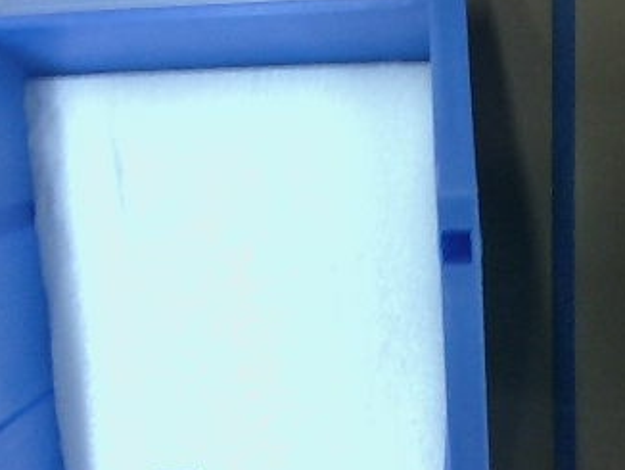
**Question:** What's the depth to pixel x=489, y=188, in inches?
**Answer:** around 15.1 in

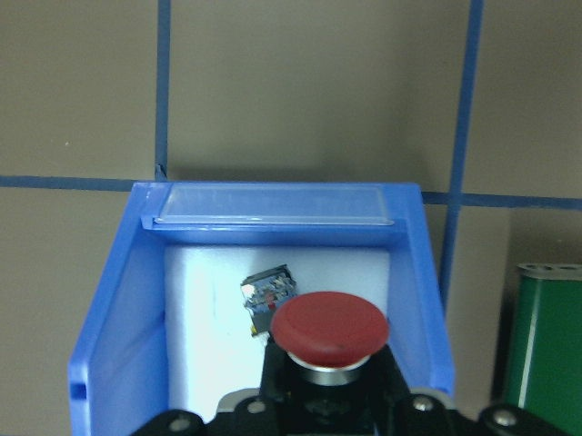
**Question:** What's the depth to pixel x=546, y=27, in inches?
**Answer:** around 12.8 in

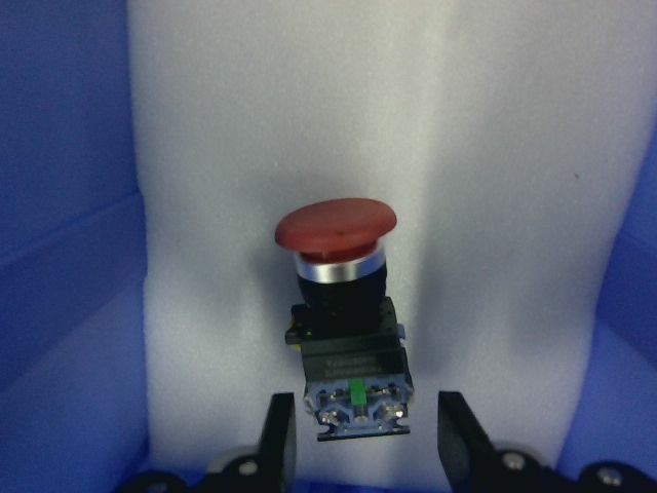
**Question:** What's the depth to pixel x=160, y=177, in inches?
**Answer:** around 6.8 in

